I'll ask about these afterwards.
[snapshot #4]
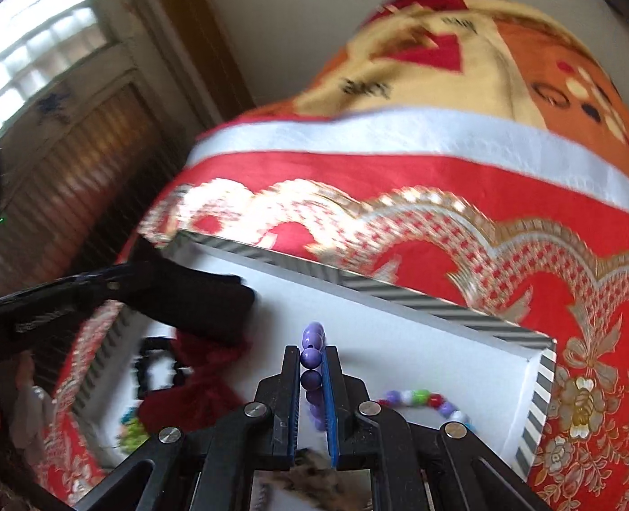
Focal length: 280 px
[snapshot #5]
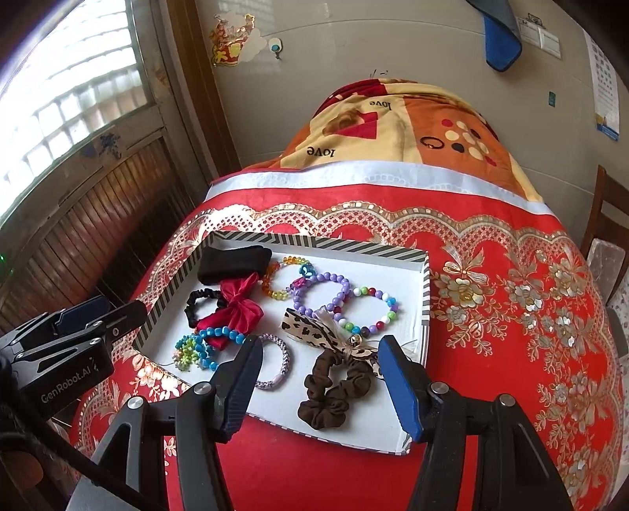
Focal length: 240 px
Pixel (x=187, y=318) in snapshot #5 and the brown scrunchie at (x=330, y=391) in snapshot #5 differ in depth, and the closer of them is the brown scrunchie at (x=330, y=391) in snapshot #5.
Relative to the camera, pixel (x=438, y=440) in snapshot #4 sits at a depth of sixty-one millimetres.
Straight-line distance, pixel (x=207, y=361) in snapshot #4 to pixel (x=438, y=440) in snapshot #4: one hundred sixty-five millimetres.
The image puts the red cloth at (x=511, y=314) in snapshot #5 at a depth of two hundred thirty-one millimetres.
